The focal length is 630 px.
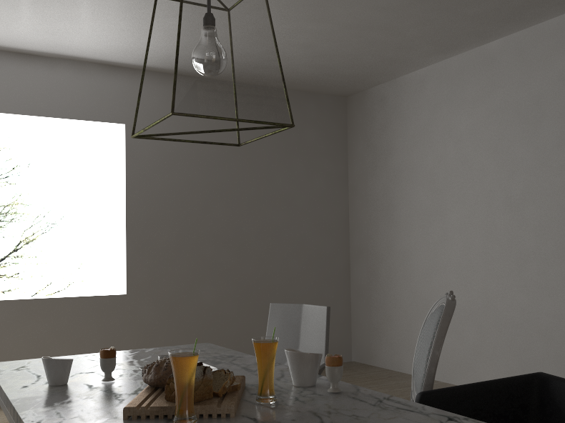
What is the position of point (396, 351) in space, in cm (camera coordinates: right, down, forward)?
(92, 114, 507)

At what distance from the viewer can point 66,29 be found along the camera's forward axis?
13.1 ft

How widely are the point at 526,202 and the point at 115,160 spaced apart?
3114 mm

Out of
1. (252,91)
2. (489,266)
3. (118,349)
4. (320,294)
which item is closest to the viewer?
(252,91)

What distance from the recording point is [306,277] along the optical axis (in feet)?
17.8

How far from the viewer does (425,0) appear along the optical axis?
11.7 feet

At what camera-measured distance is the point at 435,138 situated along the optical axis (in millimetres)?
4734

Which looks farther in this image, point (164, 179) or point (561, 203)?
point (164, 179)

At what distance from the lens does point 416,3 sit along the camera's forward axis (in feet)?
11.9

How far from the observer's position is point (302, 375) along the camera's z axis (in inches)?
70.5

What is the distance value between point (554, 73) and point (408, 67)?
126cm

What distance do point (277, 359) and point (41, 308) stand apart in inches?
88.9

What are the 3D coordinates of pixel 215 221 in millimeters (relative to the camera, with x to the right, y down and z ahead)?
(-530, 78, 5058)

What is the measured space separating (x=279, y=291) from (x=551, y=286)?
224 centimetres

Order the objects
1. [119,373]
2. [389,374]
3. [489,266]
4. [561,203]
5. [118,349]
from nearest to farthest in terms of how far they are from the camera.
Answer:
1. [119,373]
2. [561,203]
3. [489,266]
4. [118,349]
5. [389,374]

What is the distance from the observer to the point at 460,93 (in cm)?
452

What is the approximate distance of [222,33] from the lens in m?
1.48

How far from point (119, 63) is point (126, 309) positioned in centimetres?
179

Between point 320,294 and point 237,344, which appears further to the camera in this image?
point 320,294

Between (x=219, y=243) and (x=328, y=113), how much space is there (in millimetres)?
1566

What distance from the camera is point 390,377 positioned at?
4.81 metres

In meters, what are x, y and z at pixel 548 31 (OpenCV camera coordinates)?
(1.64, -1.11, 3.88)

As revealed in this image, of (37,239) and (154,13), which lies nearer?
(154,13)
